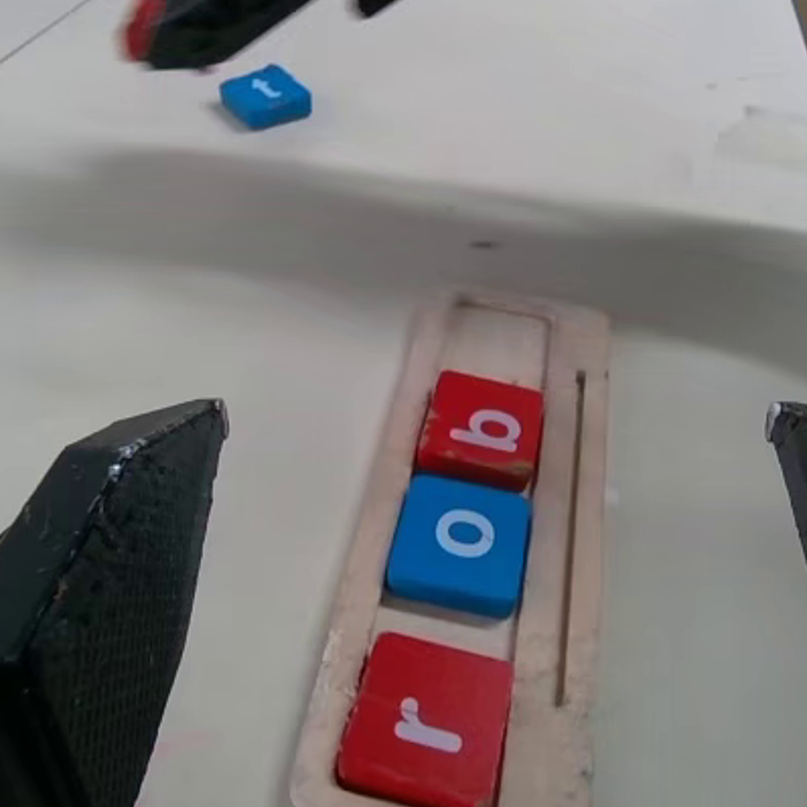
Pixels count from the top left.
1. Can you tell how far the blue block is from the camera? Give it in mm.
344mm
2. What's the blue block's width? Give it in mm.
38mm
